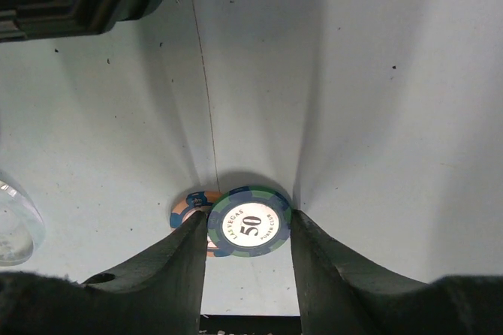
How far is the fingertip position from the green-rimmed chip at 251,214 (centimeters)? 0.7
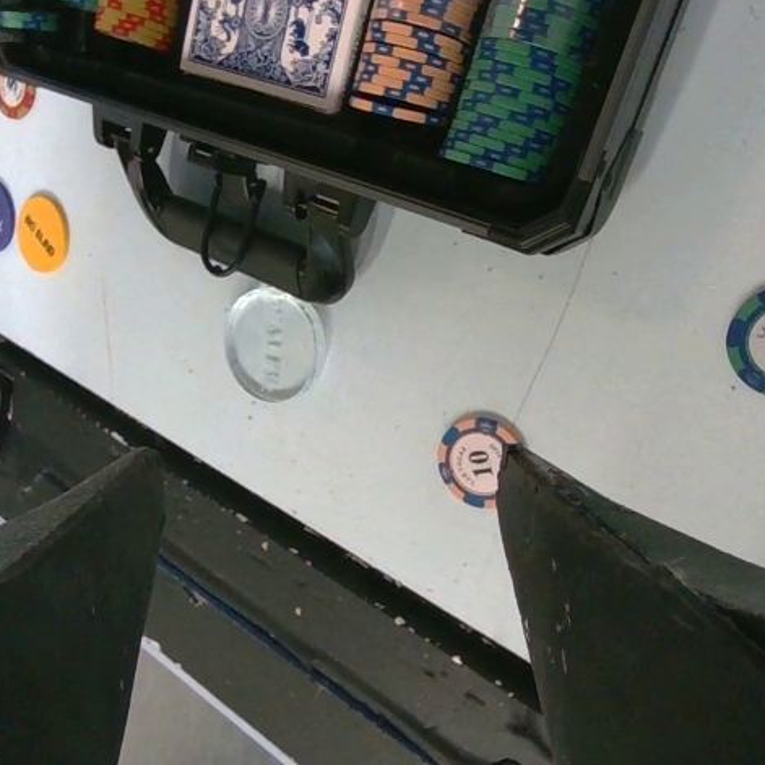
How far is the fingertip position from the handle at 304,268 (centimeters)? 17.6
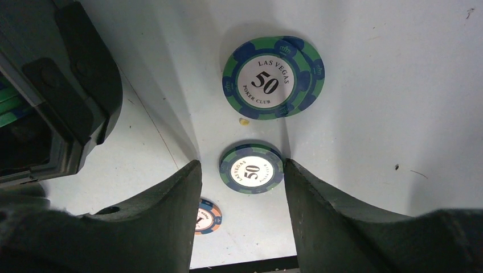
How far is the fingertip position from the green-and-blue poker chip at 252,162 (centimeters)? 0.7
